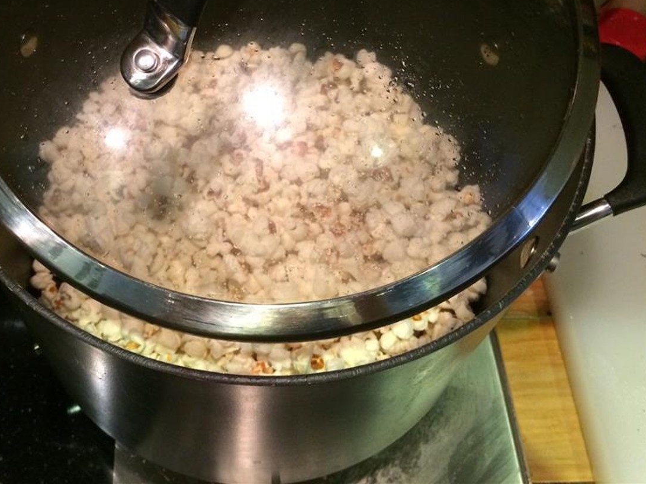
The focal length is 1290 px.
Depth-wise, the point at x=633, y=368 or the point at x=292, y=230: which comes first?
the point at x=292, y=230
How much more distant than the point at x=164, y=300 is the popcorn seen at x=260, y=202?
7.3 cm
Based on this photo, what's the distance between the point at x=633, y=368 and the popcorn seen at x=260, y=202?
24.4 cm
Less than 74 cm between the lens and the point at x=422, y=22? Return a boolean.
true
